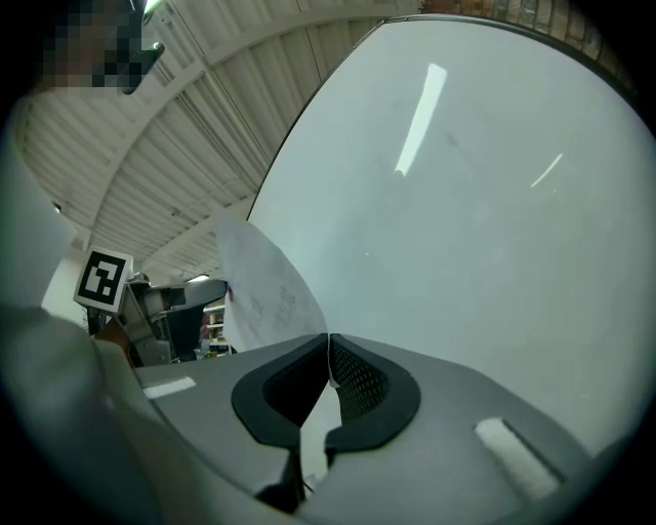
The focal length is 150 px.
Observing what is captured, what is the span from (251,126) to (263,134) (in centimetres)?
15.6

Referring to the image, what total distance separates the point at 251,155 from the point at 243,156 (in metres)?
0.097

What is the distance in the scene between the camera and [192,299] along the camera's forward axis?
0.148 metres

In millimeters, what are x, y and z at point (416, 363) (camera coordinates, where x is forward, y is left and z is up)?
(60, -42, -50)

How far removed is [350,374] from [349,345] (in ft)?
0.059

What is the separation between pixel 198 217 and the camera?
6.667 feet

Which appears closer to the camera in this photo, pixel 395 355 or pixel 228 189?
pixel 395 355

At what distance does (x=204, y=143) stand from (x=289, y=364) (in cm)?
211.3

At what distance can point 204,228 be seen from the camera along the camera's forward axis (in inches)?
85.73

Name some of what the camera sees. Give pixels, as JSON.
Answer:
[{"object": "paper", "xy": [262, 293]}]

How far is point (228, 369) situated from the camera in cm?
5.3

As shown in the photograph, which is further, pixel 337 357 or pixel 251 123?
pixel 251 123

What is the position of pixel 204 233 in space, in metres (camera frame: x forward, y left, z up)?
(2.270, 2.181, 0.458)

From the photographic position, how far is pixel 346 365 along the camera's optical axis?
0.081 metres

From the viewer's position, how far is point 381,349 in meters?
0.078

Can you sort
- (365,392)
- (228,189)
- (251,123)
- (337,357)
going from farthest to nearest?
(228,189)
(251,123)
(337,357)
(365,392)

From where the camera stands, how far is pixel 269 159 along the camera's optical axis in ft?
5.153

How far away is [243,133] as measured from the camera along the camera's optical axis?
1.214 metres
